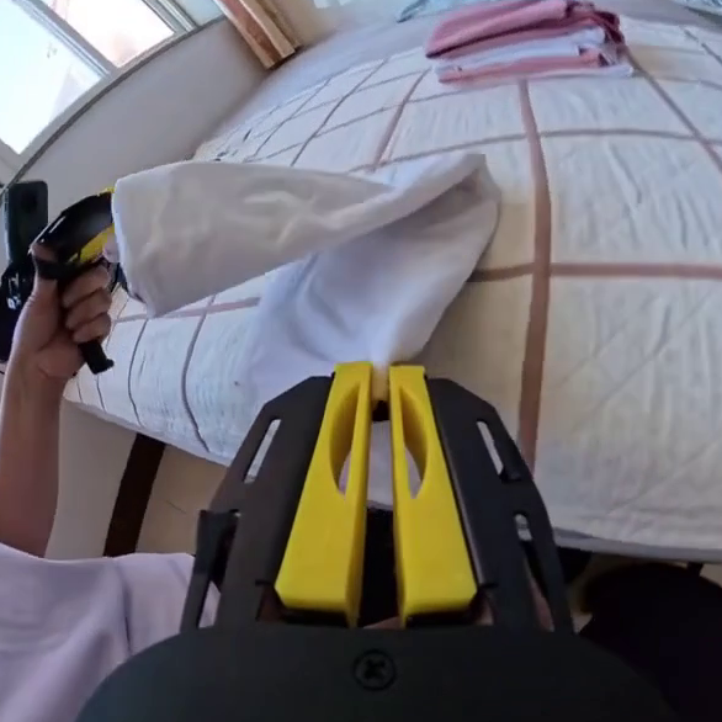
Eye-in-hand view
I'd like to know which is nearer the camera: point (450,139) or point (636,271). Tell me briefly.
Between point (636,271) and point (450,139), the nearer to the camera turns out to be point (636,271).
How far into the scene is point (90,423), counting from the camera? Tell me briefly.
The distance between the lens and point (90,423) is 141.8 centimeters.
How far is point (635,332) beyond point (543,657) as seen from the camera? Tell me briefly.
Behind point (543,657), at a greater camera distance, sits point (635,332), by 17.6 centimeters.
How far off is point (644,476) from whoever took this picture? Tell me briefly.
Seen from the camera, point (644,476) lies at a depth of 18.8 centimeters.
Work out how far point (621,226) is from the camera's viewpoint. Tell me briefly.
The estimated depth of point (621,226) from the camera is 25.1 centimeters.
